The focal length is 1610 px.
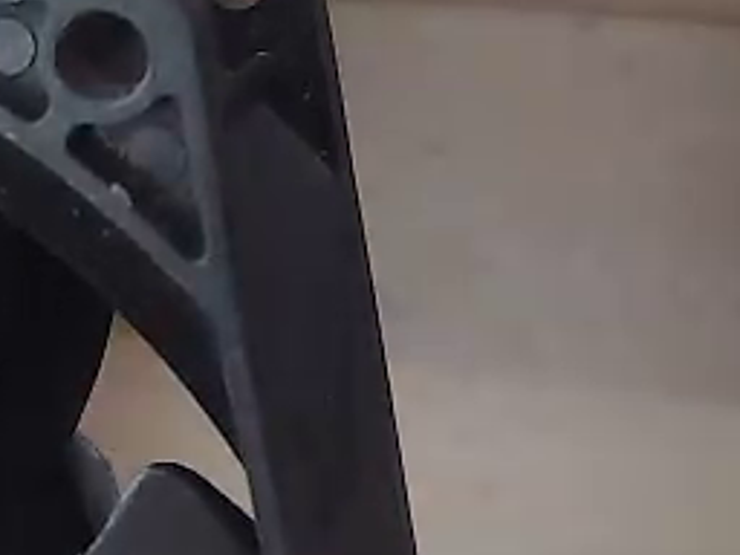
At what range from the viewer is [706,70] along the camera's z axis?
0.206 m

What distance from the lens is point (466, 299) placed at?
0.217m

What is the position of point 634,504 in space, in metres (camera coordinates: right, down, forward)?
(0.036, 0.030, 0.212)

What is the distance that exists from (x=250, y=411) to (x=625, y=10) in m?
0.115

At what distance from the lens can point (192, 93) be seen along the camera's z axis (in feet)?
0.336

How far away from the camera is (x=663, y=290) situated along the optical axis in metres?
0.210

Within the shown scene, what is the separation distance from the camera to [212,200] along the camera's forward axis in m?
0.104

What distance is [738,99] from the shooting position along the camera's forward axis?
205 millimetres

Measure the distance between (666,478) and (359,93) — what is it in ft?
0.220

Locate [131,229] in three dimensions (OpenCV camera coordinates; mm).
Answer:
(-16, -3, 106)

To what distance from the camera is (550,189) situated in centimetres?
21.3

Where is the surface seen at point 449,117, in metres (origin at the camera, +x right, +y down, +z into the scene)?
(0.011, -0.022, 0.216)

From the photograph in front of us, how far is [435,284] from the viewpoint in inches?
8.56

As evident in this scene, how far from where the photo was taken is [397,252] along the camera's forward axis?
21.9 cm
